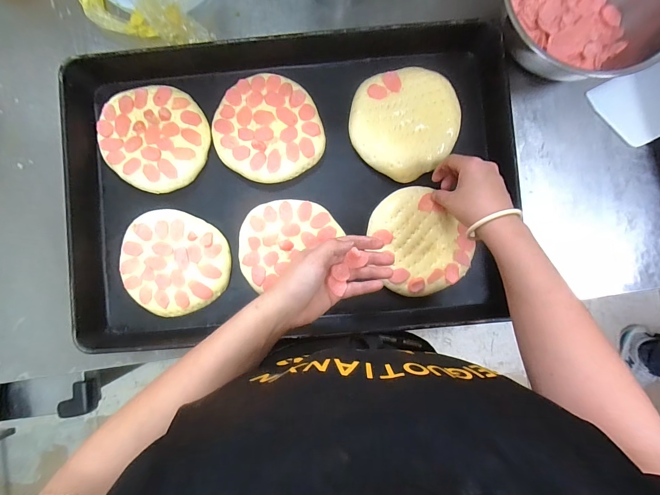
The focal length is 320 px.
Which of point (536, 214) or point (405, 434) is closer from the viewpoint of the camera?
point (405, 434)

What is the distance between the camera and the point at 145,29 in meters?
0.476

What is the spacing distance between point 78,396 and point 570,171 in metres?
0.888

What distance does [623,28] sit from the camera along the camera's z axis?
44.2 cm

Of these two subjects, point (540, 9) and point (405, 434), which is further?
point (540, 9)

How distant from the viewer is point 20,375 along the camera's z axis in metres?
0.464

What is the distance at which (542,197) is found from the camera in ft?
1.584

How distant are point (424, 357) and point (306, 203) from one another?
0.858 ft

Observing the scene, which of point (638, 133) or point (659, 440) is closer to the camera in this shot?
point (659, 440)

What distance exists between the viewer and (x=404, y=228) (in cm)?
44.6

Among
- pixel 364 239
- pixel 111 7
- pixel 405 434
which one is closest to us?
pixel 405 434

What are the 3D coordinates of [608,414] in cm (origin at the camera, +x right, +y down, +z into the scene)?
(21.7, 13.0, 25.1)

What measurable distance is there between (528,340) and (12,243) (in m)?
0.687

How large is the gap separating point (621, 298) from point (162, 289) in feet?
5.878

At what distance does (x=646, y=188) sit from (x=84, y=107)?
2.669 feet

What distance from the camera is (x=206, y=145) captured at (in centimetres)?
46.5

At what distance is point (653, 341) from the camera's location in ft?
3.896

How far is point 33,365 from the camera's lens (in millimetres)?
466

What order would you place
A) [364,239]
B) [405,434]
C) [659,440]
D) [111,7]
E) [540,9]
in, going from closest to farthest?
[405,434]
[659,440]
[364,239]
[540,9]
[111,7]

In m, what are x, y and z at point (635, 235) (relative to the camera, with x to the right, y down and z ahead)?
(0.442, -0.017, 0.466)

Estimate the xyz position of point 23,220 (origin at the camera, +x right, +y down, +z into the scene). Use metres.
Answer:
(-0.470, -0.041, 0.494)

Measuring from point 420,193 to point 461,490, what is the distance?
0.364 m

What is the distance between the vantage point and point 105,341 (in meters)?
0.447
